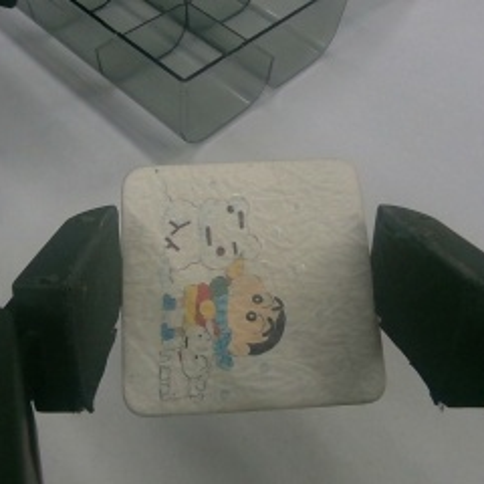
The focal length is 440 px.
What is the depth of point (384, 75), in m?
0.252
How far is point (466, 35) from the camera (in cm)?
27.7
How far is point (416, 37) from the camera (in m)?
0.274
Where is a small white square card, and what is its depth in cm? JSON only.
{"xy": [249, 337], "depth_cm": 8.6}
